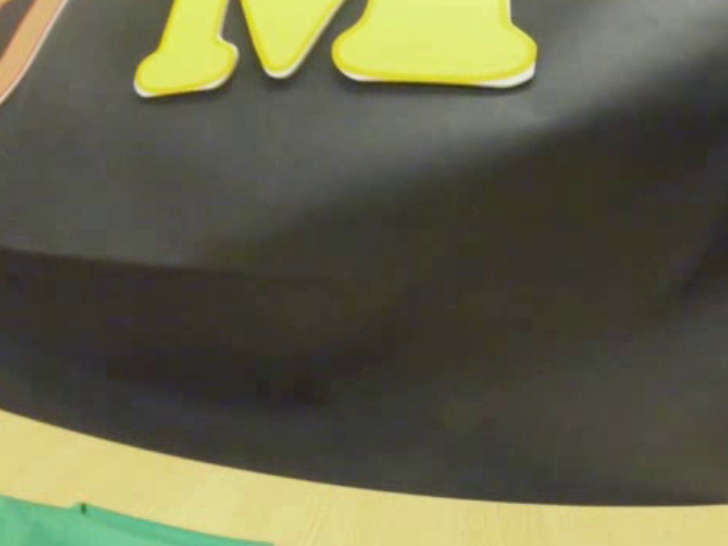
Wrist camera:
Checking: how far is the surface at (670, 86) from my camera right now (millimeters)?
293 millimeters
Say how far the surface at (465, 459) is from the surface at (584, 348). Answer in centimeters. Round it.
15 centimeters
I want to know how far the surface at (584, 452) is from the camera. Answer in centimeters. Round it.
36 centimeters
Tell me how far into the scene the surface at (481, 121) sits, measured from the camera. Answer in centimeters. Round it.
34 centimeters
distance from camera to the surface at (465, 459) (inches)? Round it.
15 inches
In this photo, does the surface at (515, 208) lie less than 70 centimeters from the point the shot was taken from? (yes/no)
Yes
